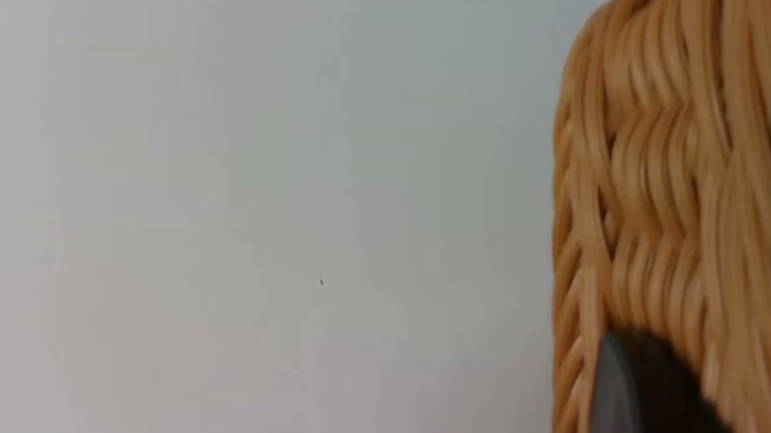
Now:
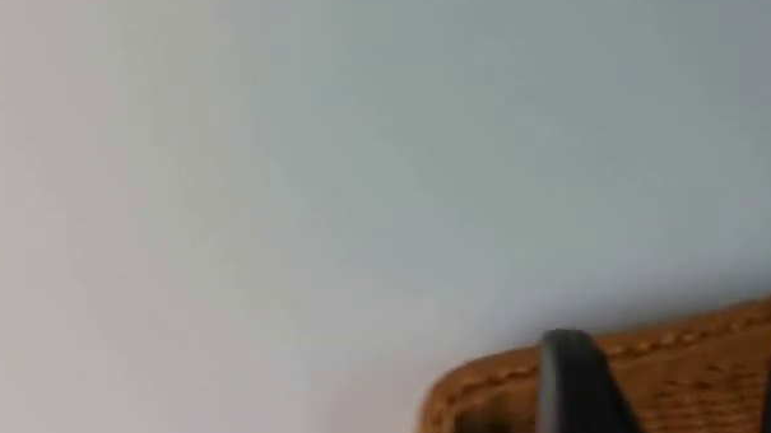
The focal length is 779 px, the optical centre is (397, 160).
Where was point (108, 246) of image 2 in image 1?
out of view
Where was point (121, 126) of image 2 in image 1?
out of view
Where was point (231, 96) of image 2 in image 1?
out of view
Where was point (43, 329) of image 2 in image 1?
out of view
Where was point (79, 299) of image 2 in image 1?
out of view
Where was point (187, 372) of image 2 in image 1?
out of view
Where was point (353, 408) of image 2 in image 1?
[527, 73]
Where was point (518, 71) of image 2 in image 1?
out of view
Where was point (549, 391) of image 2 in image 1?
on the gripper
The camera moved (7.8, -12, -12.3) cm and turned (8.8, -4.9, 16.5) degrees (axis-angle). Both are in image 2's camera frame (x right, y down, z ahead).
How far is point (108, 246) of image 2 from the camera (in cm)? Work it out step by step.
In image 1: out of view, so can't triangulate
Depth by eye ≈ 36.3 cm
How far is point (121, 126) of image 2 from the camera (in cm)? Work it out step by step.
In image 1: out of view, so can't triangulate
Depth by eye ≈ 38.2 cm
